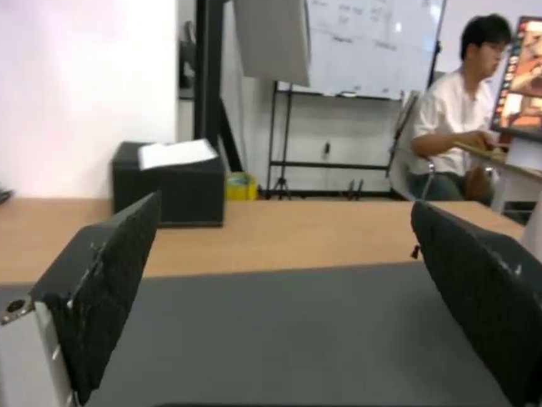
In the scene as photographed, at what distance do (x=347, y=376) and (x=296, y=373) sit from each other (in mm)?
58

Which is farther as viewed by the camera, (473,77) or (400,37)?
(400,37)

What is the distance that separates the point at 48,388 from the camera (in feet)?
0.189

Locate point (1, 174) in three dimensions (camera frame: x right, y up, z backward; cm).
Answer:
(-51.9, 4.2, -56.1)

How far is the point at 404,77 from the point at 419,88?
20.4 cm

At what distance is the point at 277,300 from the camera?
0.427m

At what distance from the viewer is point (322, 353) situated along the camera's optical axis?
1.181ft

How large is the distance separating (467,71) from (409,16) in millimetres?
1172

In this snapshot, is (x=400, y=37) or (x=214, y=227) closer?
(x=214, y=227)

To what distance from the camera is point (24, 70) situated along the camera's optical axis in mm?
531

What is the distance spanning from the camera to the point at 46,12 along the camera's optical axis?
52.1 centimetres

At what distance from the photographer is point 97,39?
554mm

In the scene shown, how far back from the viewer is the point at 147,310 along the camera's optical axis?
376 mm

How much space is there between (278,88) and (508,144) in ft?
5.600

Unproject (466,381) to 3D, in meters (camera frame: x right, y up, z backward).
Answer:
(0.226, -0.154, -0.353)

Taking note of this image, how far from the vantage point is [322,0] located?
2.609 meters

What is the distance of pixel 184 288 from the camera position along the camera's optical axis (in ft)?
1.377

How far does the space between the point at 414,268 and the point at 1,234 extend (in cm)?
70.1

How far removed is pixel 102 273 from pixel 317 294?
0.395m

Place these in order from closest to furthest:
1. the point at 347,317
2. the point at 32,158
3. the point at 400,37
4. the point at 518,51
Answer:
the point at 347,317 → the point at 32,158 → the point at 518,51 → the point at 400,37

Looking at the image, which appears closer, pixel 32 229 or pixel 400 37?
pixel 32 229

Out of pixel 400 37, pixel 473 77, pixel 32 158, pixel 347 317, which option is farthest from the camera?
pixel 400 37

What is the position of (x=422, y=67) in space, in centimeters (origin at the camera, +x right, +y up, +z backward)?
(151.6, 101.8, -308.2)
